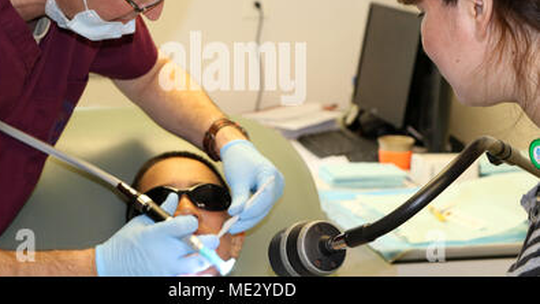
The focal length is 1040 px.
1. Which one is less deep in the scene, the blue latex glove at [153, 247] or the computer monitor? Use a full sentence.
When the blue latex glove at [153, 247] and the computer monitor are compared by distance to the camera, the closer is the blue latex glove.
2. Does point [378, 189] or point [30, 58] sit farther from the camera? Use a full sentence.
Comparing point [378, 189] with point [30, 58], the object at greater depth is point [378, 189].
3. Not the pixel distance, the real one: how far is the blue latex glove at [153, 247] from the computer monitor at [401, 80], in m? Use a full sentence.
The straight-line distance between the blue latex glove at [153, 247] and the computer monitor at [401, 80] is 0.98 m.
4. Could you work out the distance between point [30, 58] and point [270, 14], in m? Use a full sentence.
From point [30, 58] to point [270, 14] it is 1.18 m.
5. Straight-line distance, point [378, 189] to point [242, 10], in m? Use a full sentence.
The 3D distance between point [378, 189] and point [242, 10] comes to 0.81 m.
